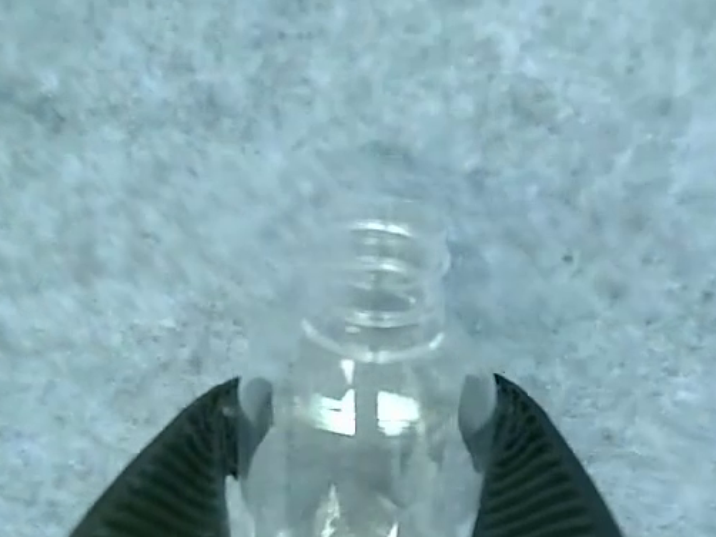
Query: How long would a straight line from point (x=213, y=459) to point (x=514, y=299) be? (in mm) Tell me briefly.
Result: ~58 mm
Query: How far into the scene is point (x=400, y=329), counting from the camera? (in mm) Tell me briefly.
Result: 112 mm from the camera.
Query: If I'm looking through this camera, how far away is point (x=514, y=299)? (in mm) Tell me briefly.
Result: About 115 mm from the camera.
Query: Camera distance of point (x=285, y=238)? (in mm) Answer in a sentence.
Result: Point (x=285, y=238) sits about 115 mm away.
Query: 200 mm — is point (x=412, y=73) closer than that to the camera? Answer yes or no.
Result: yes
